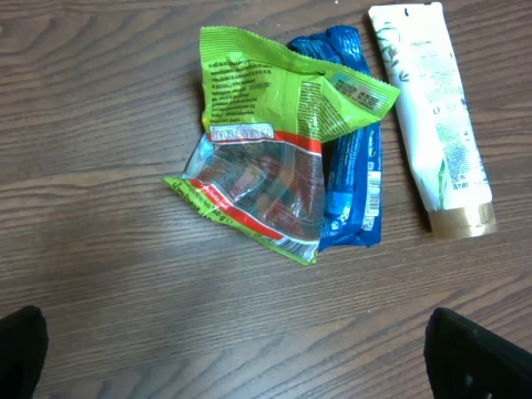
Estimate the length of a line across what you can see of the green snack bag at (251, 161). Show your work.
Real span ≈ 12.8 cm
Endpoints: (223, 223), (302, 55)
Span in the image = √((302 − 223)² + (223 − 55)²) = 186 px
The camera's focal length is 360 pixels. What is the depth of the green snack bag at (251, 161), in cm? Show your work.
Depth = focal length × real span / span in the image = 360 × 12.8 / 186 = 24.8 cm
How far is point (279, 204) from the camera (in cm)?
26.2
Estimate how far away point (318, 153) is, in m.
0.245
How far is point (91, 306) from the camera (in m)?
0.276
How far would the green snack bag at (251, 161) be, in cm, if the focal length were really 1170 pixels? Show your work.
Depth = focal length × real span / span in the image = 1170 × 12.8 / 186 = 80.5 cm
